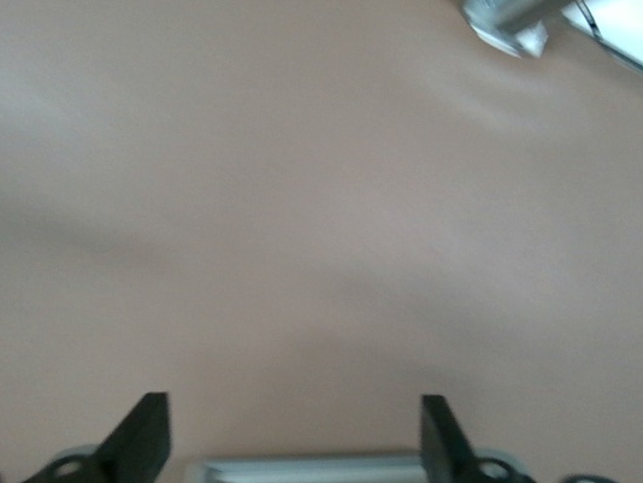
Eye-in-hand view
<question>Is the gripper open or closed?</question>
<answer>Open</answer>
<question>Determine the distance from the spot @ (513, 15) to the spot at (361, 116). A rough figure will do.</question>
<answer>156 mm</answer>
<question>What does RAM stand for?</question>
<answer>Random access memory</answer>
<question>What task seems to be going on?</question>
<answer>No clear task is visible; the gripper is just facing a mostly bare surface.</answer>
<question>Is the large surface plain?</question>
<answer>Yes, it is a plain beige-pink surface with soft shadows.</answer>
